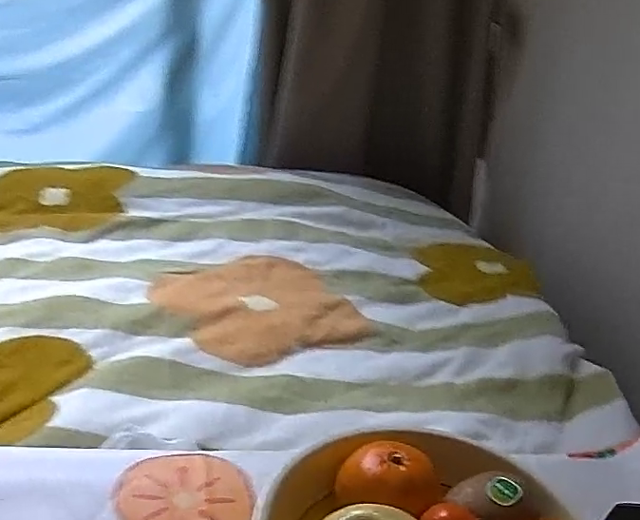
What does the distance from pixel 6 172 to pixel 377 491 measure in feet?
3.628

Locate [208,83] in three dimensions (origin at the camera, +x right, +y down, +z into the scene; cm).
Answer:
(-24.4, -42.3, 163.4)

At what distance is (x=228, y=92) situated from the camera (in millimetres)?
1659

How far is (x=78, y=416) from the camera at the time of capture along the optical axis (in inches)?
26.72

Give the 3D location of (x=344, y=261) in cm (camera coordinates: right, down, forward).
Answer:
(3.8, 0.2, 112.5)

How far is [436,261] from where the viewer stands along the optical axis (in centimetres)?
118.5

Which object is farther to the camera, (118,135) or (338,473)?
(118,135)

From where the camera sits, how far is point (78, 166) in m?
1.273

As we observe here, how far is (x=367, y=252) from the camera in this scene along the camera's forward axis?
117.3 centimetres

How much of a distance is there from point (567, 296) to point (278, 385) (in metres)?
0.724

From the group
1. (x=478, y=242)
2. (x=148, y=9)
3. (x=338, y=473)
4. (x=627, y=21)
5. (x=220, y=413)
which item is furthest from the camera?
(x=148, y=9)

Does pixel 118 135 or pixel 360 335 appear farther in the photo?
pixel 118 135

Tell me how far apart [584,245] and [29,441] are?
3.347 feet

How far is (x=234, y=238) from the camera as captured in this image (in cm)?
113.1

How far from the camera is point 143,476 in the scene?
394 millimetres

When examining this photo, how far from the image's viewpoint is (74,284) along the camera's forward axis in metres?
0.933

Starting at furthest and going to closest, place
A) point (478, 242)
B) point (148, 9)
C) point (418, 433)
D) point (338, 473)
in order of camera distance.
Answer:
point (148, 9), point (478, 242), point (418, 433), point (338, 473)

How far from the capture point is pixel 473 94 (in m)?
1.525

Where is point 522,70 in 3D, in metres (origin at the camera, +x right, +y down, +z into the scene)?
(0.439, -0.412, 1.432)

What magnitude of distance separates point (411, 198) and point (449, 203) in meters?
0.210

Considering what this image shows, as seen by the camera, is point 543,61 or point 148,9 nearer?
point 543,61

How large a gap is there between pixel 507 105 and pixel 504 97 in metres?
0.020

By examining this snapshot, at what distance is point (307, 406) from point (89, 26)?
1.108 m
